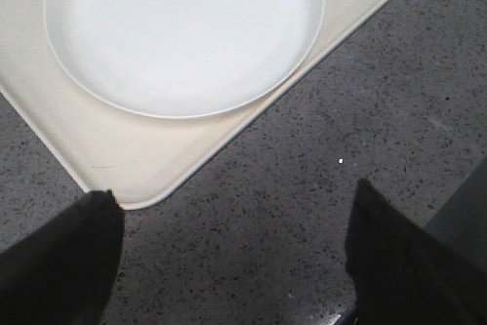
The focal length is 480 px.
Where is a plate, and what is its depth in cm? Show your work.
Pixel: (182, 10)
Edges: (44, 11), (322, 11)
Apparent span = 322 - 44 = 278 px
Actual span ≈ 18.3 cm
Distance from the camera = focal length · actual span / apparent span = 480 · 18.3 / 278 = 31.6 cm
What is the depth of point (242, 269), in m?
0.26
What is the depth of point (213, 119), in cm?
29.9
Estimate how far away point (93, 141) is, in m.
0.30
